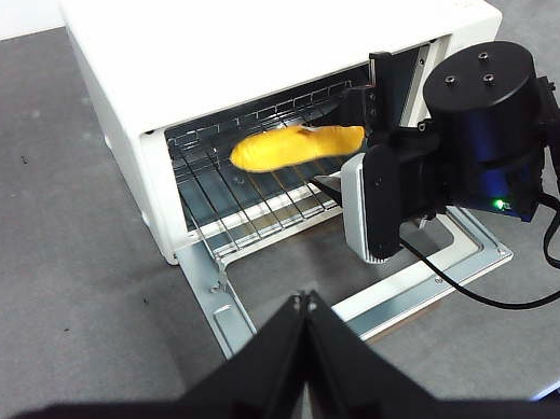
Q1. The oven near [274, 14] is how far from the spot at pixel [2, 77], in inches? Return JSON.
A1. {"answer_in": 18}

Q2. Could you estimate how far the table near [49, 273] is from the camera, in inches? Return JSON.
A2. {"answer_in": 20}

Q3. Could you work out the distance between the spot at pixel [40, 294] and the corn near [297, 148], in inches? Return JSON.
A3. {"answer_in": 11}

